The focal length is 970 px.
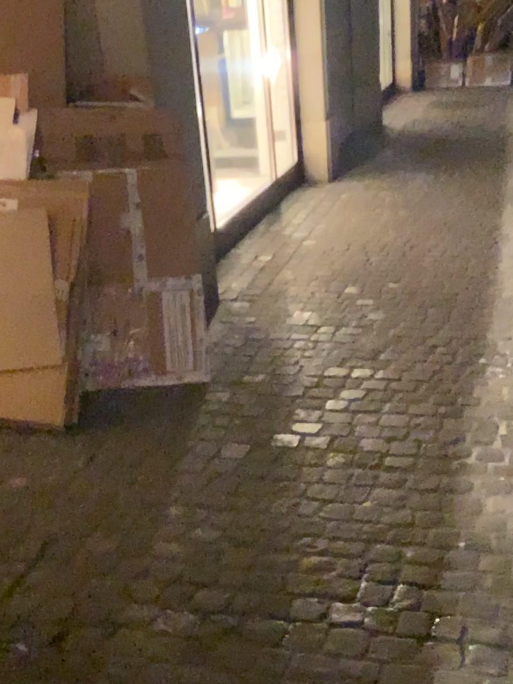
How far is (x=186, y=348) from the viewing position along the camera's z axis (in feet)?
12.3

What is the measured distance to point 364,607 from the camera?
2.26 metres

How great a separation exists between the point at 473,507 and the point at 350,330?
1.60 m

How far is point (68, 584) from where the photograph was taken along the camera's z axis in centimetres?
244

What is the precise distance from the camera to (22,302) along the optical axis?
3359mm

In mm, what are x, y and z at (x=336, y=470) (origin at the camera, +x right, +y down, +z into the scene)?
(245, 395, 2943)

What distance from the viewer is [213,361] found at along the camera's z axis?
392cm

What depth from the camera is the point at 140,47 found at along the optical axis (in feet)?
12.6

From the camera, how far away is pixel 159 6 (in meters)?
3.86

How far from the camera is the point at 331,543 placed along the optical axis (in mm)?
2545

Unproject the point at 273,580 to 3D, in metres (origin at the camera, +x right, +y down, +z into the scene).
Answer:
(0.04, 0.60, 2.40)

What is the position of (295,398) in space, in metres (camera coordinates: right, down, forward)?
(0.14, 0.20, 3.51)

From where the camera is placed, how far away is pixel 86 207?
11.7 feet
